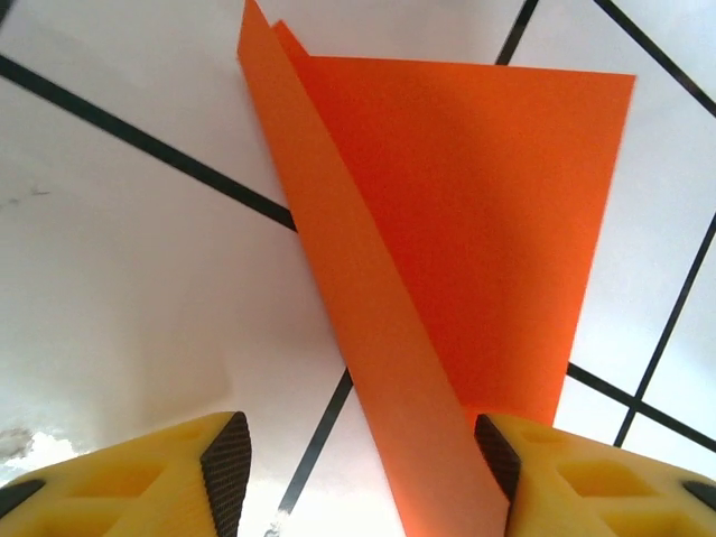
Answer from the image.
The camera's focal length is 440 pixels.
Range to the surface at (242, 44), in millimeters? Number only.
96
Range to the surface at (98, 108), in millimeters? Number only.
91
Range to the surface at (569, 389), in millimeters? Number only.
139
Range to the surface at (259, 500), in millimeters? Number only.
109
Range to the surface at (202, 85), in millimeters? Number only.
97
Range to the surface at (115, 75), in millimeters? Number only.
91
